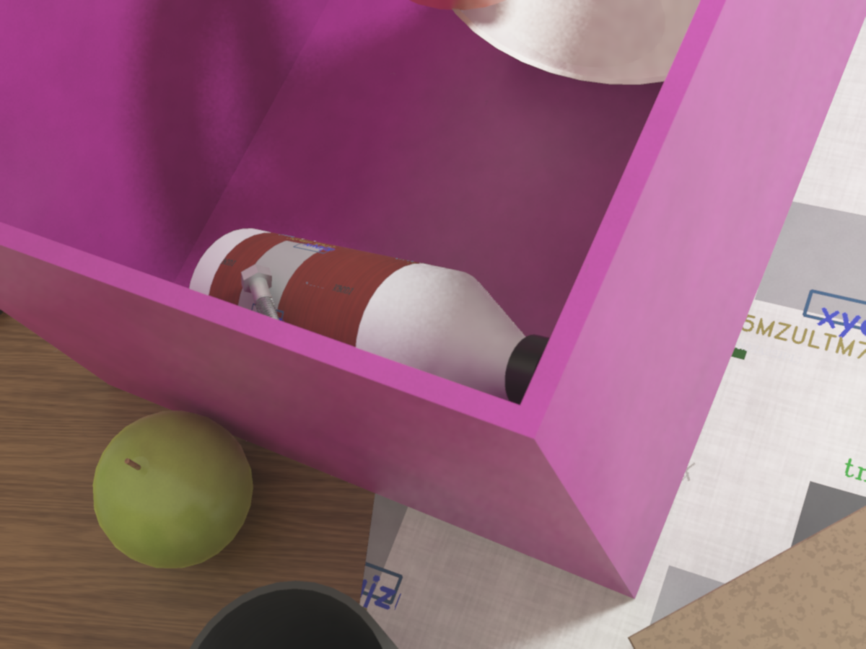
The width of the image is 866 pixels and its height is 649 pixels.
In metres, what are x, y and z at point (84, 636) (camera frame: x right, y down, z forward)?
(-0.170, 0.152, 0.579)

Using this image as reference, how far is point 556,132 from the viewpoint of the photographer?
618 millimetres

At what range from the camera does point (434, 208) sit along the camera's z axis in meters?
0.620

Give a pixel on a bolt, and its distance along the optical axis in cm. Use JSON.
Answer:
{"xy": [260, 288], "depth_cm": 51.3}

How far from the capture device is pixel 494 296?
1.933 ft

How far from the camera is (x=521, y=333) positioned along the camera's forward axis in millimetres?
478

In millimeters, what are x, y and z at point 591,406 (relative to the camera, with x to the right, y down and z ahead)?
(48, 25, 363)

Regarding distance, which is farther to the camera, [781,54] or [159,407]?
[159,407]

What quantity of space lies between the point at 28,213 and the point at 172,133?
9.9 centimetres

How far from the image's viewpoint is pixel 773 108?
0.468 m

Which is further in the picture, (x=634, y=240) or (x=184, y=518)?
(x=184, y=518)

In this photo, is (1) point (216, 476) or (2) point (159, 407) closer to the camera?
(1) point (216, 476)

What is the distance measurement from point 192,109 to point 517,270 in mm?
189

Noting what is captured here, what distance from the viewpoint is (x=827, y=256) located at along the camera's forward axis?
1.817ft

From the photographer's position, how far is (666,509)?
517 millimetres

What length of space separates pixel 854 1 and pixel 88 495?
44.8 cm

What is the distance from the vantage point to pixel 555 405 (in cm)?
33.0

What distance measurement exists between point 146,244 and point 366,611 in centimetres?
26.6
